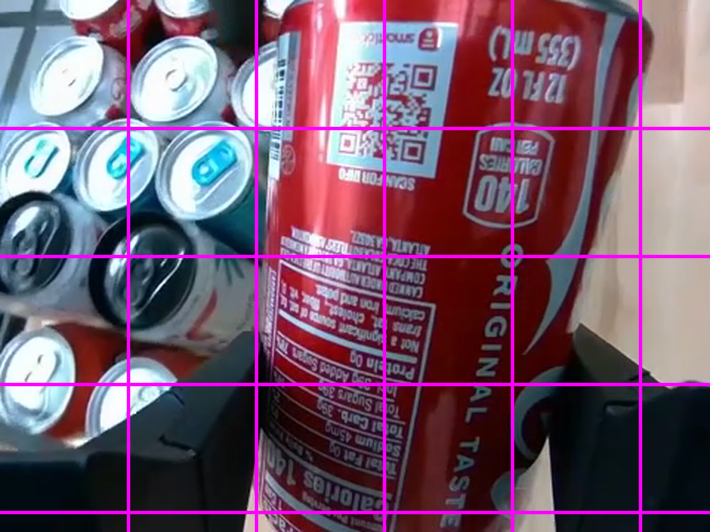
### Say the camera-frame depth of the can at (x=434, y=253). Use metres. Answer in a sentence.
The camera's distance to the can at (x=434, y=253) comes out to 0.069 metres.

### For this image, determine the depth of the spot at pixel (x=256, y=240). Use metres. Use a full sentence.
The spot at pixel (x=256, y=240) appears at a camera distance of 0.244 metres.

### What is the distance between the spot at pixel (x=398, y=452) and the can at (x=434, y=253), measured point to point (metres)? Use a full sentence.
The Euclidean distance from the spot at pixel (x=398, y=452) to the can at (x=434, y=253) measures 0.032 metres.

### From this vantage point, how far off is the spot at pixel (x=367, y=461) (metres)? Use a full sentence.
The camera is separated from the spot at pixel (x=367, y=461) by 0.076 metres.

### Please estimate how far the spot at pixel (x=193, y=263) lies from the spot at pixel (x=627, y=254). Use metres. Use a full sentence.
Going straight from the spot at pixel (x=193, y=263) to the spot at pixel (x=627, y=254) covers 0.302 metres.

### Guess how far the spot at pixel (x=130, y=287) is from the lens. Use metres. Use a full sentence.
In this image, the depth of the spot at pixel (x=130, y=287) is roughly 0.196 metres.

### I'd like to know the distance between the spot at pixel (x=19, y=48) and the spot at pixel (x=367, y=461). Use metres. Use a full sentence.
Measured in 3D, the distance from the spot at pixel (x=19, y=48) to the spot at pixel (x=367, y=461) is 2.393 metres.

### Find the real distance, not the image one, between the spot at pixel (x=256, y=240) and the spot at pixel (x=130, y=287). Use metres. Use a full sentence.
The vector from the spot at pixel (x=256, y=240) to the spot at pixel (x=130, y=287) has a length of 0.069 metres.

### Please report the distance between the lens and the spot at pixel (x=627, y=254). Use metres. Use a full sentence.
The depth at the spot at pixel (x=627, y=254) is 0.351 metres.

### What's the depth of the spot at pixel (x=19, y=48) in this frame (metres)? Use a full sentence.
From the look of it, the spot at pixel (x=19, y=48) is 1.823 metres from the camera.

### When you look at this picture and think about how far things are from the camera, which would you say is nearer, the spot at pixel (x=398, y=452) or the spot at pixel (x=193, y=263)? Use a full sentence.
Looking at the spot at pixel (x=398, y=452) and the spot at pixel (x=193, y=263), the camera sits closer to the spot at pixel (x=398, y=452).

